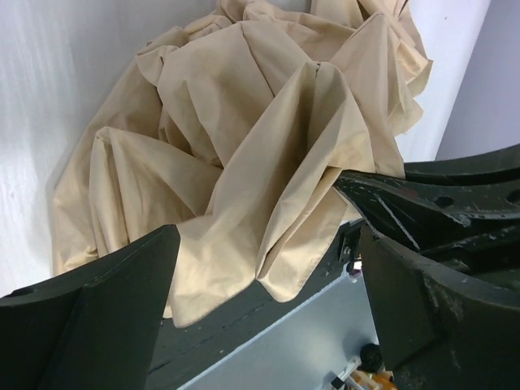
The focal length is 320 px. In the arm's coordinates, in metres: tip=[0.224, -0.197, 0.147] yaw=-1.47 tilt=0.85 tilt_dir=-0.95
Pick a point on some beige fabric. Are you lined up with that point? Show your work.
Beige fabric: pixel (268, 162)
Spot straight below the gripper: (224, 211)
Gap right in the picture ≈ 0.022 m
Gap up in the picture ≈ 0.025 m
Picture right, in the arm's axes = (cos(yaw), sin(yaw)) = (cos(-1.47), sin(-1.47)) = (0.101, -0.995)
Picture up, in the arm's axes = (-sin(yaw), cos(yaw)) = (0.995, 0.101)
Move = gap right × picture right + gap up × picture up = 0.022 × (0.101, -0.995) + 0.025 × (0.995, 0.101) = (0.027, -0.019) m
Goal = tip + move = (0.224, -0.197) + (0.027, -0.019) = (0.251, -0.216) m
Length of the move = √(0.027² + (-0.019)²) = 0.033 m
Lined up (within 0.02 m)? 0.033 ≥ 0.02, so no
